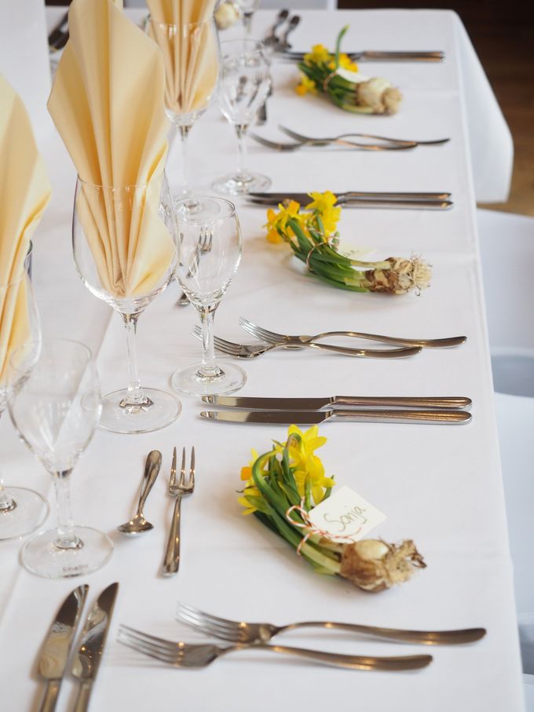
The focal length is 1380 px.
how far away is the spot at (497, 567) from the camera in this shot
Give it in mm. Somewhere near 996 mm.
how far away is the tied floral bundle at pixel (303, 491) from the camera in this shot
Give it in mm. Somewhere near 1035 mm.
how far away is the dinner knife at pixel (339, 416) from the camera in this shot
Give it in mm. Somewhere near 1152 mm.
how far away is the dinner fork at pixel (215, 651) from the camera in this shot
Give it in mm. Somewhere near 923 mm.
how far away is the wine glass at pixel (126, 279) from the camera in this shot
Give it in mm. Somewhere near 1136 mm.
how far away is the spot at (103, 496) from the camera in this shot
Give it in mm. Somewhere near 1068 mm.
